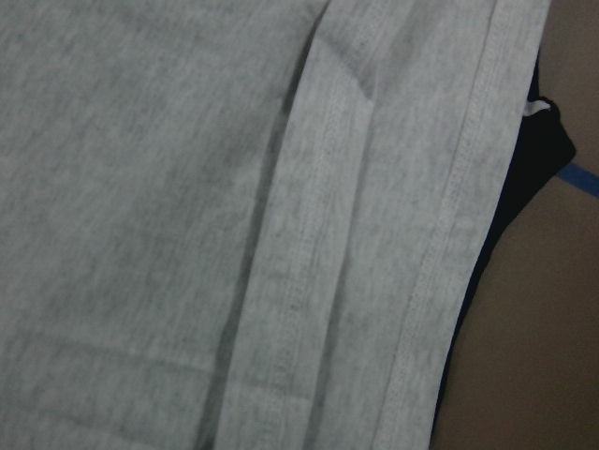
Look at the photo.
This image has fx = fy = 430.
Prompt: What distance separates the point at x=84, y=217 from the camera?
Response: 13.9cm

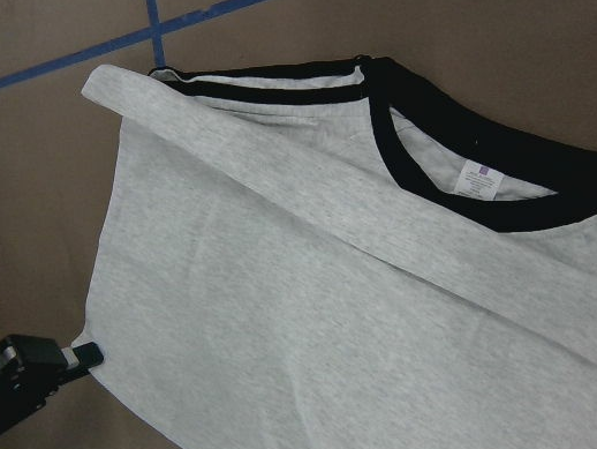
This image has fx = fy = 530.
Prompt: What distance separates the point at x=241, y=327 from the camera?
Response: 43.2cm

